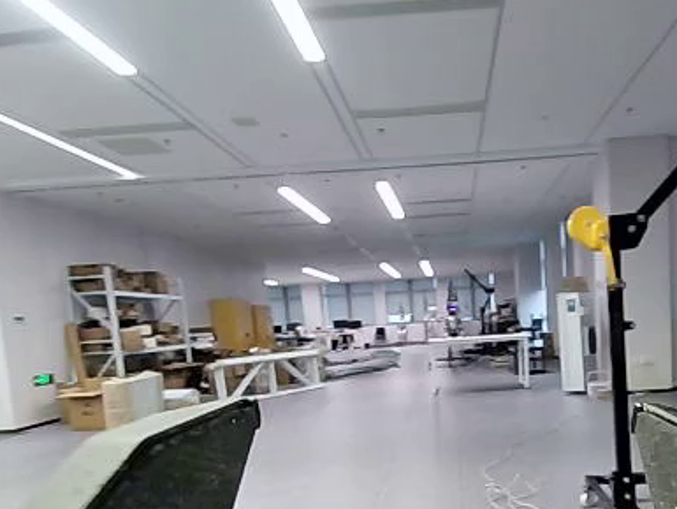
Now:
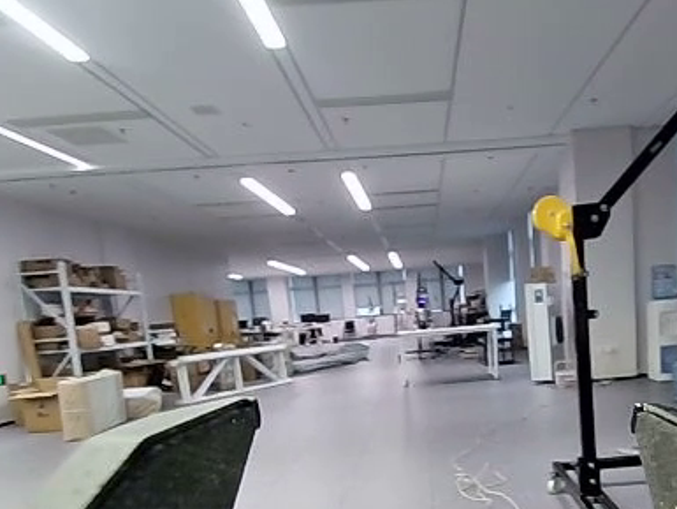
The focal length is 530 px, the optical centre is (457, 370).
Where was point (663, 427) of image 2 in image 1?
on the gripper
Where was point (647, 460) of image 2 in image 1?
on the gripper
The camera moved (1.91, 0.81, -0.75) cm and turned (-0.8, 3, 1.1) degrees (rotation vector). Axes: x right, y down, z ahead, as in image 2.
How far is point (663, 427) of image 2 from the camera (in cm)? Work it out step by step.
Match in image 1: it moves with the camera, so can't triangulate
Depth by eye: about 8.6 cm
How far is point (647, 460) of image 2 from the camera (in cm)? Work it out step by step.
Match in image 1: it moves with the camera, so can't triangulate
Depth by eye: about 9.2 cm
